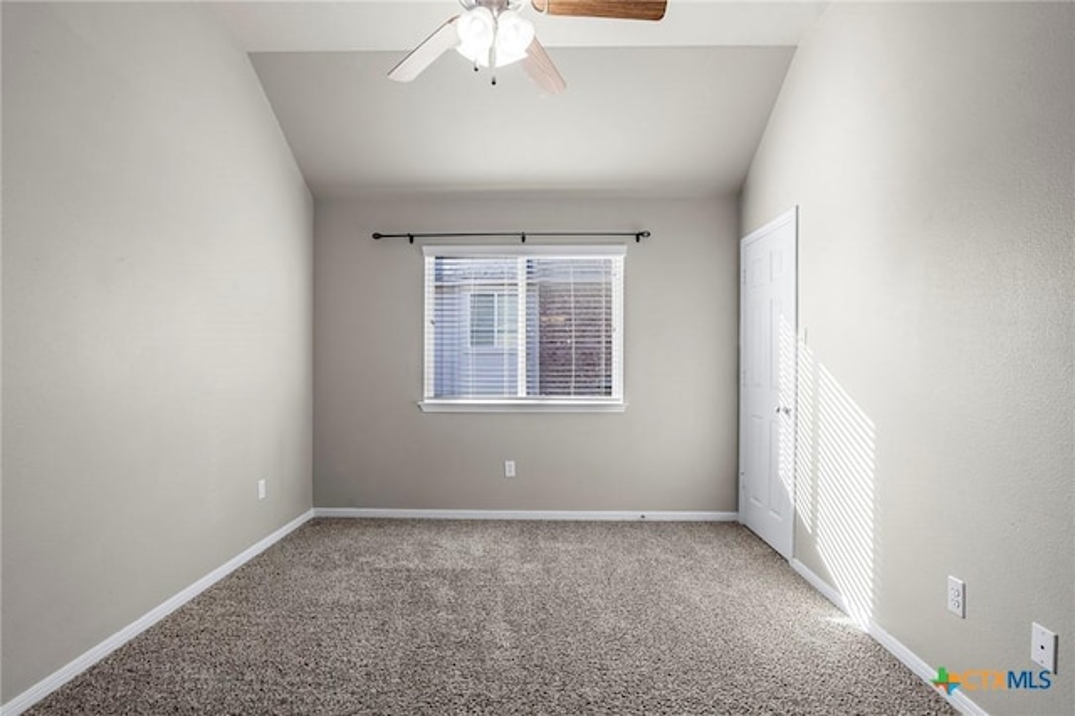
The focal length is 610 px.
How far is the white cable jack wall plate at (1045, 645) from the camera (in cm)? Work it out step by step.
Opposite edges: (1033, 622), (1056, 674)
Real size: about 15.9 cm
Size in pixels = sqrt((1056 - 1033)^2 + (674 - 622)^2) = 57 px
Distance from the camera = focal length * real size / size in pixels = 610 * 15.9 / 57 = 170.2 cm
